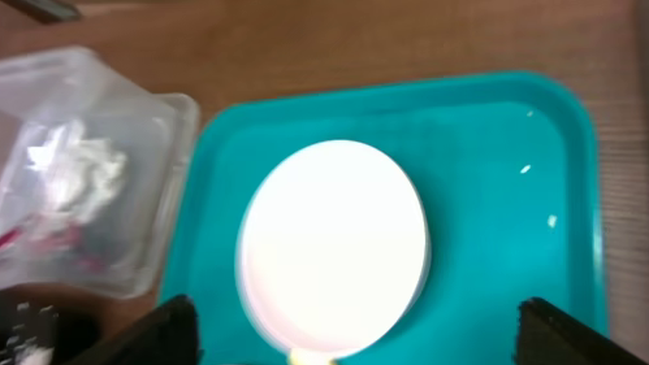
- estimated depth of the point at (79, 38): 607 mm.
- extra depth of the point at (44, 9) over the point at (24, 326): 273 mm.
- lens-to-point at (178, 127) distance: 410 mm.
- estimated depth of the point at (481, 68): 274 mm.
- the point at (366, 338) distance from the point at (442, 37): 210 mm.
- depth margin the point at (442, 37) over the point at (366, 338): 64 mm.
